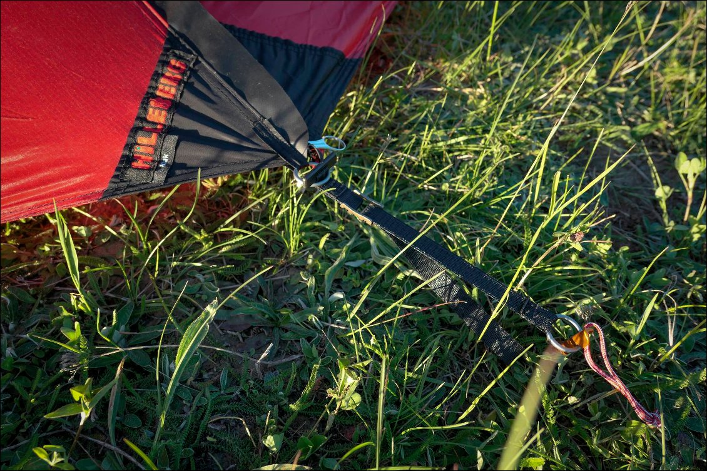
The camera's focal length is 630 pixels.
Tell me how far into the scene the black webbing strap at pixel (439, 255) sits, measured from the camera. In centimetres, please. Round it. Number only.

60

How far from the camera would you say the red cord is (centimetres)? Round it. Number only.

55

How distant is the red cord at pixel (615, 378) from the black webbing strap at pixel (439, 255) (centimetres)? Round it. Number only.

19

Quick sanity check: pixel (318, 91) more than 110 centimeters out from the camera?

nope

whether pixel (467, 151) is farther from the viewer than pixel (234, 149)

yep

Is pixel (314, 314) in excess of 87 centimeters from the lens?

nope

